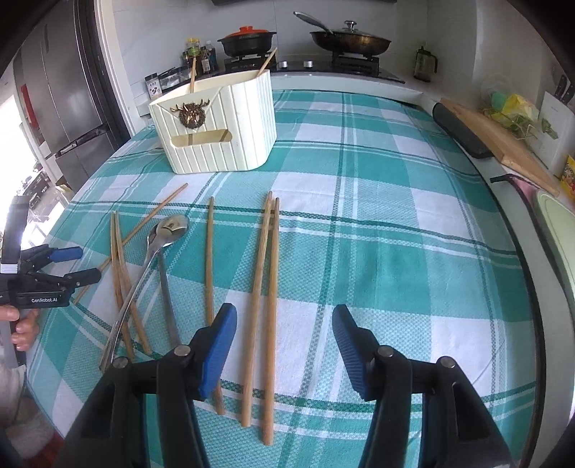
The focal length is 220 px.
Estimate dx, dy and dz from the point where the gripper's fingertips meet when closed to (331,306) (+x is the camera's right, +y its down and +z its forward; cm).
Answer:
(3.8, 0.9, 4.1)

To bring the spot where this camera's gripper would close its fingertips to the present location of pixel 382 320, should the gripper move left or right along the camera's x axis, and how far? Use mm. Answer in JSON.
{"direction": "right", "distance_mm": 78}

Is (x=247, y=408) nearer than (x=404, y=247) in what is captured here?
Yes

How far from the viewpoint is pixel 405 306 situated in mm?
161

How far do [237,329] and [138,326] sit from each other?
9.7cm

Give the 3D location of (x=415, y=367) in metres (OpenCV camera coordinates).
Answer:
(0.052, 0.047, 0.067)

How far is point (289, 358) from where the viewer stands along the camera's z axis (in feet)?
0.487

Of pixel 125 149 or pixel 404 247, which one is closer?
pixel 404 247

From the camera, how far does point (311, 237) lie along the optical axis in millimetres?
213

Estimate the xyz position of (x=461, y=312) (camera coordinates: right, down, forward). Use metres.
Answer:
(0.164, 0.058, 0.148)

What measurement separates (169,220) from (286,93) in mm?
534

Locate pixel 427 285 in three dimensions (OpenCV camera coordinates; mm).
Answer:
(132, 33, 170)

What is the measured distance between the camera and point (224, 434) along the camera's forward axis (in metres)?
0.113

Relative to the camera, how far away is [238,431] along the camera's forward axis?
11.5 centimetres

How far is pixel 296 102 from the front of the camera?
477 millimetres

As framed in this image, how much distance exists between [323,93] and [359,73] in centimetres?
20.9

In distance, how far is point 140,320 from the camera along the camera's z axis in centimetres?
16.8

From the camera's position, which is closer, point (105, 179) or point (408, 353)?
point (408, 353)

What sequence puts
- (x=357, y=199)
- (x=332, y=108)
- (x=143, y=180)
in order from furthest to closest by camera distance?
(x=332, y=108) → (x=143, y=180) → (x=357, y=199)

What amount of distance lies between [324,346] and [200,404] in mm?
105

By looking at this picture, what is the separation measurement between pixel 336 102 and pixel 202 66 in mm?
867

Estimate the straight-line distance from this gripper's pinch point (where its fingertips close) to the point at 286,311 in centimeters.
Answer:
4.4

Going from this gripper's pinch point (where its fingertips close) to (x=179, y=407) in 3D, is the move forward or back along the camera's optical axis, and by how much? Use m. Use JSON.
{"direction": "back", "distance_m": 0.083}

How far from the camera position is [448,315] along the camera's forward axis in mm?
149

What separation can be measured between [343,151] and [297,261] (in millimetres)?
209

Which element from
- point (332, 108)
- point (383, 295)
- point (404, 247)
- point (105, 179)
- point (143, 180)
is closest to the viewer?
point (383, 295)

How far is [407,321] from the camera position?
153 millimetres
